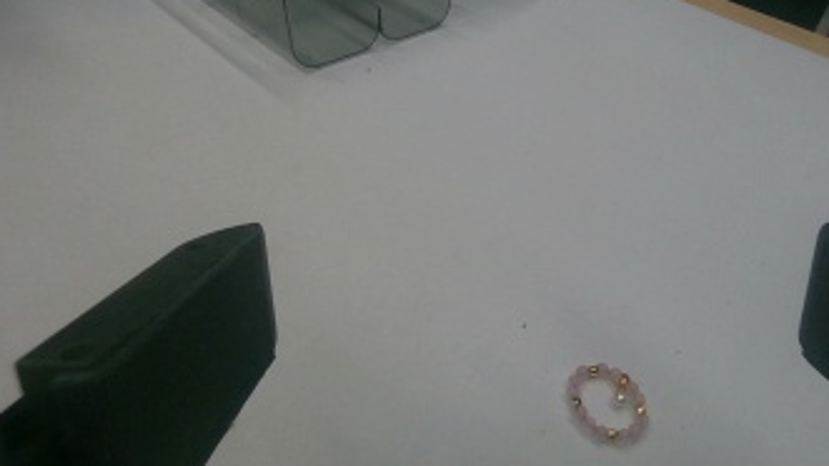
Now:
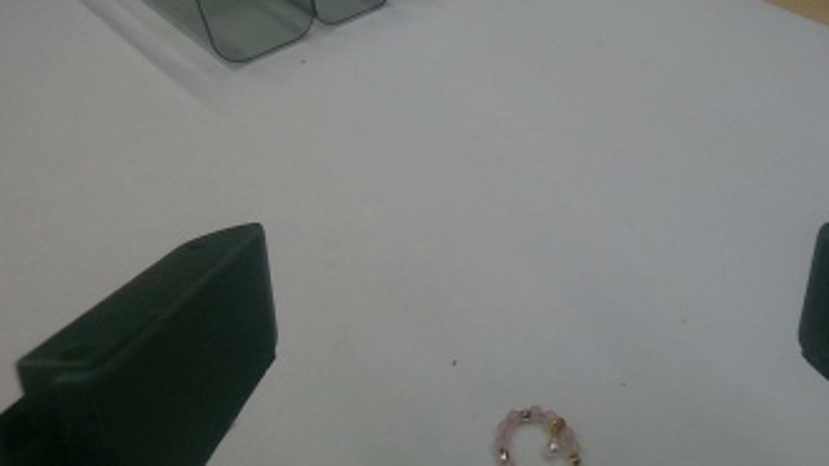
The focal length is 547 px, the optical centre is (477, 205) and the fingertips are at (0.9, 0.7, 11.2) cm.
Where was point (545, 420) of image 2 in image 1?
[611, 376]
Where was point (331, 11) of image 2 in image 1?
[392, 28]
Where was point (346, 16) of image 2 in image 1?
[406, 33]
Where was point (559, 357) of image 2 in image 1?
[619, 325]
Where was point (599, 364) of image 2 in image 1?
[656, 333]
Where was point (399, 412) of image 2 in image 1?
[477, 363]
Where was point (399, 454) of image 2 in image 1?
[480, 398]
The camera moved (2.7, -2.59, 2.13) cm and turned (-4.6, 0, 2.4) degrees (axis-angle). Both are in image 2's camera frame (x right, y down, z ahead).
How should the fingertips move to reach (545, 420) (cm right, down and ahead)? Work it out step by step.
In image 1: (611, 376)
Lens distortion: small
Without the rotation = (611, 376) rotated by (4.6, 0, -2.4) degrees = (614, 323)
Parallax in y = 323 − 420 = -97 px
Pixels from centre = 323 − 205 = 118 px
Depth = (focal length × move down − pixels from centre × move ahead) ÷ parallax = (547 × (-2.59) − 118 × 2.13) ÷ (-97) = (-1416.73 − 251.34) ÷ (-97) = -1668.07 ÷ (-97) = 17.2 cm
Right of the camera = (x − centre x) × depth ÷ focal length = (545 − 477) × 17.2 ÷ 547 = 2.1 cm
Down from the camera = (y − centre y) × depth ÷ focal length = (420 − 205) × 17.2 ÷ 547 = 6.8 cm
Offset = (right, down, depth) − fingertips = (2.1, 6.8, 17.2) − (0.9, 0.7, 11.2) = (1.2, 6.1, 6.0) cm
Between the fingers? no
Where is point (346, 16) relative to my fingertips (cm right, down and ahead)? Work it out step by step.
In image 1: (406, 33)
Lens distortion: small
Without the rotation = (406, 33) rotated by (4.6, 0, -2.4) degrees = (396, -13)
Parallax in x = 396 − 346 = 50 px
Pixels from centre = 396 − 477 = -81 px
Depth = (focal length × move right − pixels from centre × move ahead) ÷ parallax = (547 × 2.7 − (-81) × 2.13) ÷ 50 = (1476.9 − (-172.53)) ÷ 50 = 1649.43 ÷ 50 = 33.0 cm
Right of the camera = (x − centre x) × depth ÷ focal length = (346 − 477) × 33.0 ÷ 547 = -7.9 cm
Down from the camera = (y − centre y) × depth ÷ focal length = (16 − 205) × 33.0 ÷ 547 = -11.4 cm
Offset = (right, down, depth) − fingertips = (-7.9, -11.4, 33.0) − (0.9, 0.7, 11.2) = (-8.8, -12.1, 21.8) cm
Between the fingers? no
